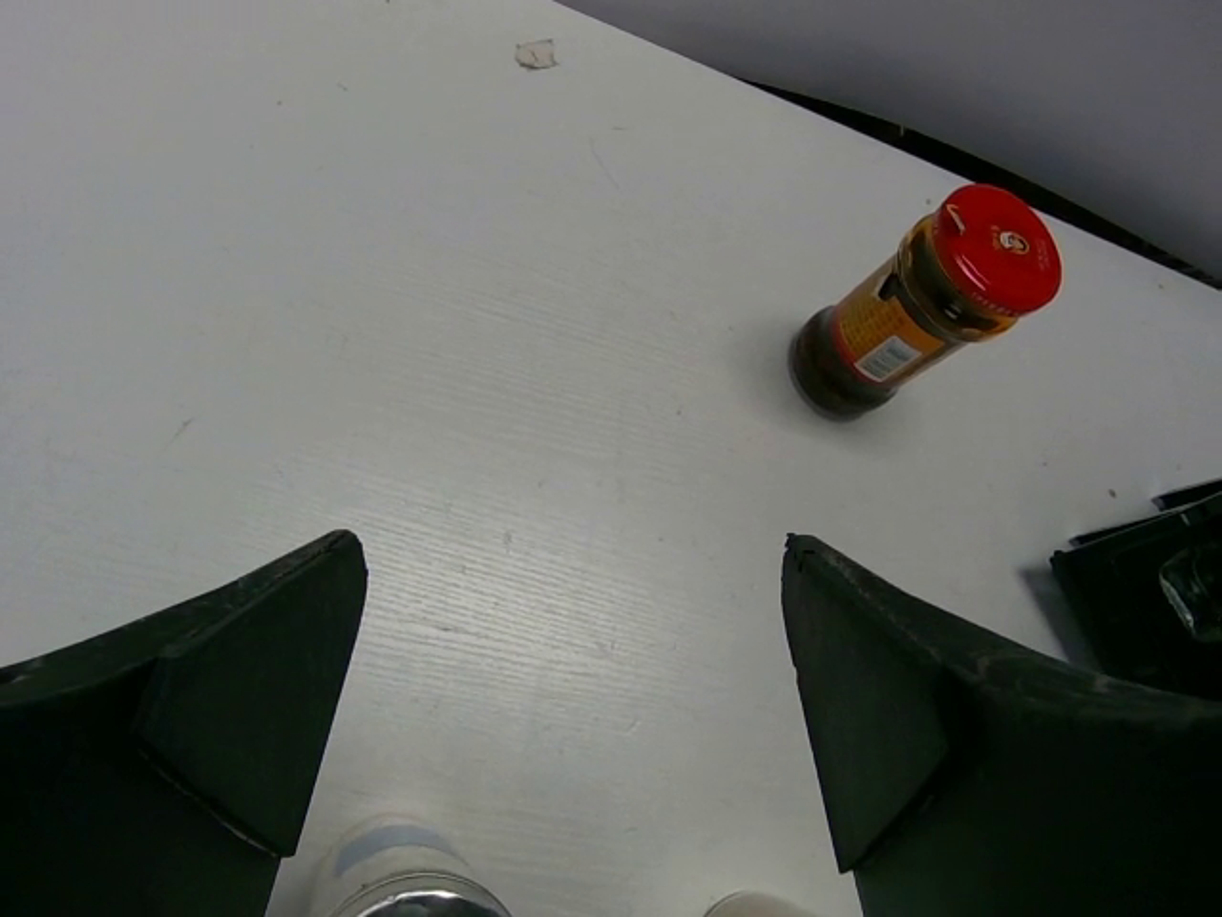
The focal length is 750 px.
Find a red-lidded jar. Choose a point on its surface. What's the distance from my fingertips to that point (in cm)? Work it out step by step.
Where the fingertips would meet: pixel (569, 550), depth ~ 14.9 cm
Red-lidded jar: pixel (974, 268), depth ~ 32.1 cm
Forward = object depth - fingertip depth = 32.1 - 14.9 = 17.2 cm
Right of the fingertips ~ 16.9 cm
Down from the fingertips ~ -10.2 cm
Distance = sqrt(forward**2 + right**2 + down**2) = sqrt(17.2**2 + 16.9**2 + (-10.2)**2) = 26.2 cm
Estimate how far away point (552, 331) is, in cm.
40.6
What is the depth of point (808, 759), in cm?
37.2
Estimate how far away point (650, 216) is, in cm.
45.0
